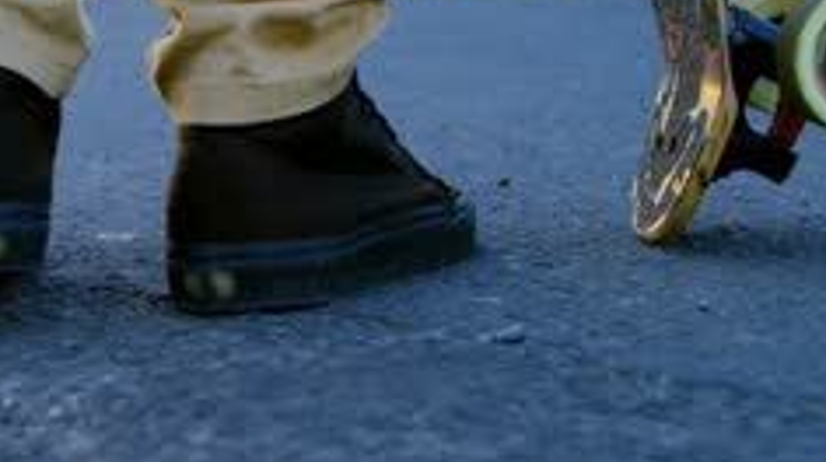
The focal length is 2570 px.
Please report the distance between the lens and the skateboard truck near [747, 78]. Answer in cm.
Estimated at 119.0 centimetres.
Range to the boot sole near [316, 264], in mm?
Approximately 1070 millimetres.
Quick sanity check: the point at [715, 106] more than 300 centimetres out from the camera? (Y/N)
N
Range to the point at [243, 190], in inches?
It's about 42.1 inches away.
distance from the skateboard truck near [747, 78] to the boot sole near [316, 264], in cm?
It comes to 25.0 centimetres.
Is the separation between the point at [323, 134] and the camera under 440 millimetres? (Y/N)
N
